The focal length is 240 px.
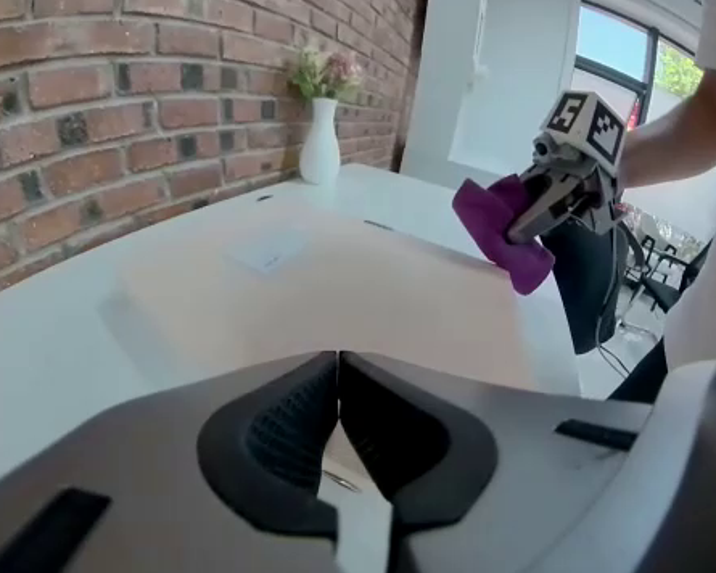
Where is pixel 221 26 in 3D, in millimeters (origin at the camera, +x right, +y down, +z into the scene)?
(-228, -426, 226)

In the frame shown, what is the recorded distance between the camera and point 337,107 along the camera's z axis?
0.616m

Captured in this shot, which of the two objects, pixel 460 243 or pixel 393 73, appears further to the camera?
pixel 393 73

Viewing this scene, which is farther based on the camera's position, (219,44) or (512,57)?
(512,57)

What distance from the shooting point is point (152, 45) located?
166 millimetres

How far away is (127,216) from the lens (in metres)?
0.279

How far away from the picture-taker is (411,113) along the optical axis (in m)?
1.059

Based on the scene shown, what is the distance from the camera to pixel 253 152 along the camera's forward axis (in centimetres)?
44.2

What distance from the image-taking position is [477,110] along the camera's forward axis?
1.775 meters

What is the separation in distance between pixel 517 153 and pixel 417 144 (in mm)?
1500

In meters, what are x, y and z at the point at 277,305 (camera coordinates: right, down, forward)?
(-0.082, 0.021, 0.246)

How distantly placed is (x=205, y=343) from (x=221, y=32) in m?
0.485

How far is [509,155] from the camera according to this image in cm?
191.4

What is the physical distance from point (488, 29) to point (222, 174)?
2.644 metres

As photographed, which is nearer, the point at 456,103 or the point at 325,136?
the point at 325,136

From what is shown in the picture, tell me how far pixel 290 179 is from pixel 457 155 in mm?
999

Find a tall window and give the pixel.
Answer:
(613,42)

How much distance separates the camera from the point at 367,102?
0.760 meters
